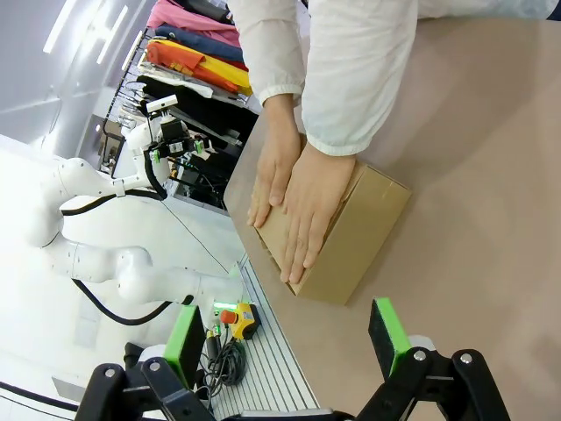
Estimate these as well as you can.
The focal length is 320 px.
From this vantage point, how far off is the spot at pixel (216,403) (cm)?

approximately 92.6 cm

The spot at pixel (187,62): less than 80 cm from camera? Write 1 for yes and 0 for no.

0

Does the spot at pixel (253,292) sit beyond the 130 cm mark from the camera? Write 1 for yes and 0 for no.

0

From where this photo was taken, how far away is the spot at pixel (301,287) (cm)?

approximately 38.3 cm

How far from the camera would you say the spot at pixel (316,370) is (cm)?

approximately 42.4 cm

